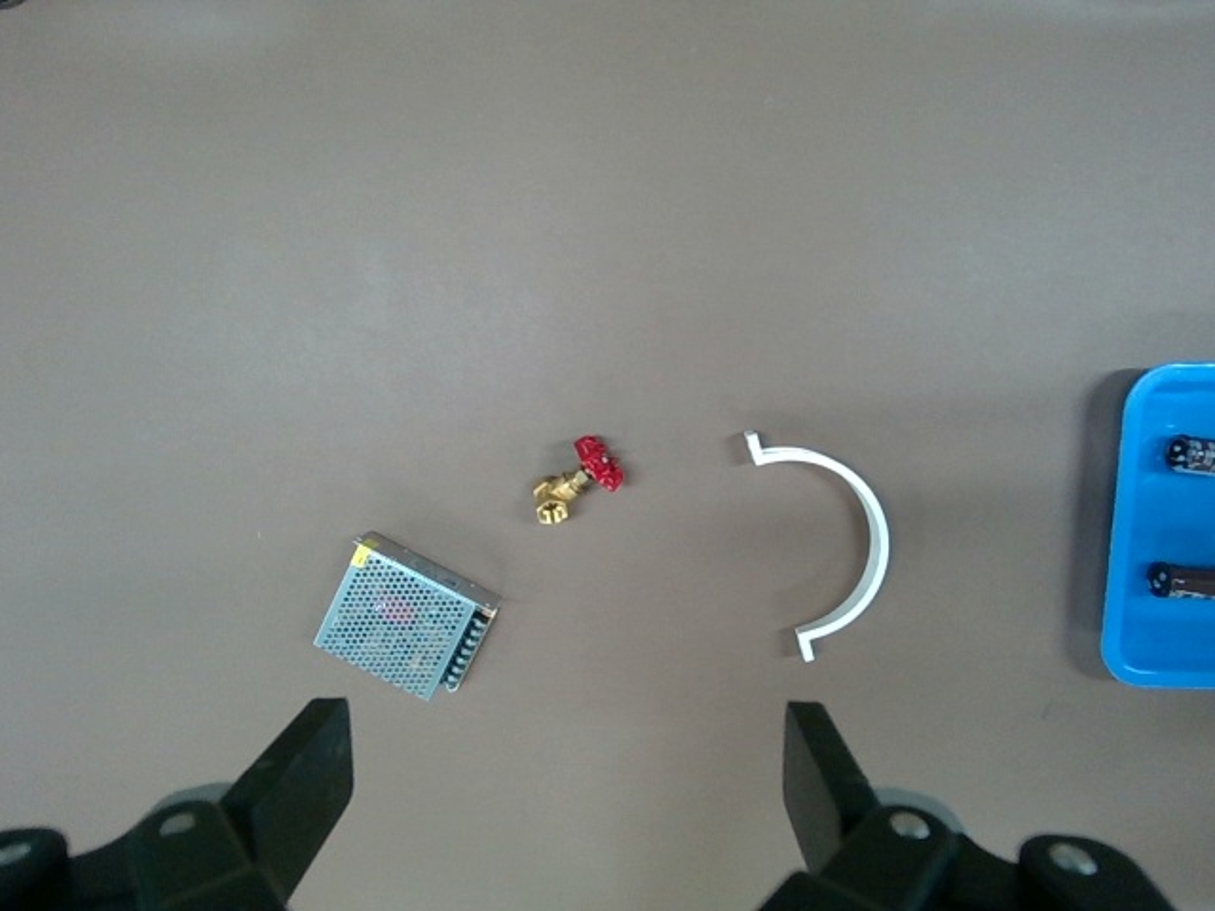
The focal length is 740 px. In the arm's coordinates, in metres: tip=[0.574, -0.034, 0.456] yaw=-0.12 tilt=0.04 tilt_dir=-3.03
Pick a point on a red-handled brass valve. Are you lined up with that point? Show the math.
Red-handled brass valve: at (579, 479)
Spot straight below the gripper: (625, 483)
Offset right in the picture: about -0.035 m
Offset up in the picture: about 0.008 m
Picture right, in the arm's axes = (cos(yaw), sin(yaw)) = (cos(-0.12), sin(-0.12)) = (0.993, -0.120)
Picture up, in the arm's axes = (-sin(yaw), cos(yaw)) = (0.120, 0.993)
Move = offset right * picture right + offset up * picture up = -0.035 * (0.993, -0.120) + 0.008 * (0.120, 0.993) = (-0.034, 0.012) m
New position = tip + move = (0.574, -0.034) + (-0.034, 0.012) = (0.540, -0.022) m
Distance to move = sqrt((-0.034)^2 + 0.012^2) = 0.036 m
Lined up (within 0.02 m)? 0.036 >= 0.02, so no
